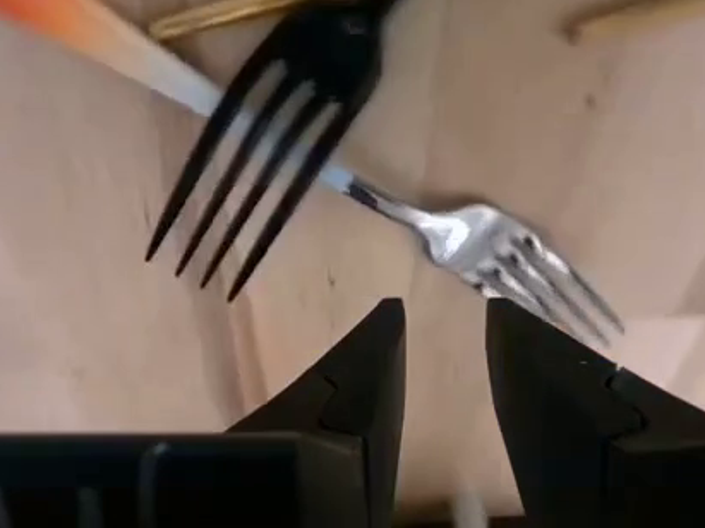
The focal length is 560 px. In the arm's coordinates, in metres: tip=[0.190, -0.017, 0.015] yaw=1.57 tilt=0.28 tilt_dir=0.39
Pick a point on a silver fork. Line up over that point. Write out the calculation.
Silver fork: pixel (517, 261)
Where the gripper would land: (434, 236)
Gap right in the picture ≈ 0.021 m
Gap up in the picture ≈ -0.012 m
Picture right, in the arm's axes = (cos(yaw), sin(yaw)) = (cos(1.57), sin(1.57)) = (0.001, 1.000)
Picture up, in the arm's axes = (-sin(yaw), cos(yaw)) = (-1.000, 0.001)
Move = gap right × picture right + gap up × picture up = 0.021 × (0.001, 1.000) + (-0.012) × (-1.000, 0.001) = (0.012, 0.021) m
Goal = tip + move = (0.190, -0.017) + (0.012, 0.021) = (0.202, 0.004) m
Distance to move = √(0.012² + 0.021²) = 0.024 m
Lined up before the move (within 0.02 m)? 0.024 ≥ 0.02, so no
